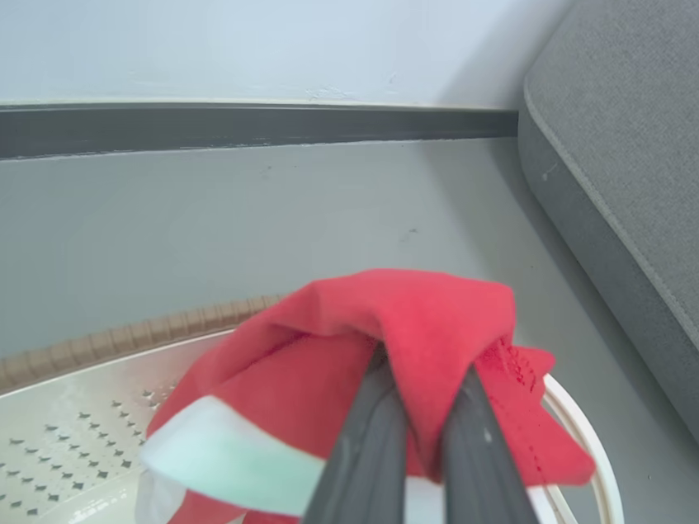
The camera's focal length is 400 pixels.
whether the dark baseboard near x=178, y=130 is farther from the viewer than the point at x=691, y=208
Write 1 for yes and 0 for no.

1

whether the point at x=422, y=58 is farther from the viewer than the point at x=673, y=96
Write 1 for yes and 0 for no.

1

whether the point at x=573, y=153 is farther from the viewer than the point at x=484, y=41
Write 1 for yes and 0 for no.

0

What distance separates the point at x=566, y=21 from the camera? Use metres. Tell me briefly.

The point at x=566, y=21 appears at a camera distance of 0.371 meters.

Find the depth of the point at x=255, y=95. Use metres. Tell me briefly.

Measured from the camera, the point at x=255, y=95 is 0.412 meters away.

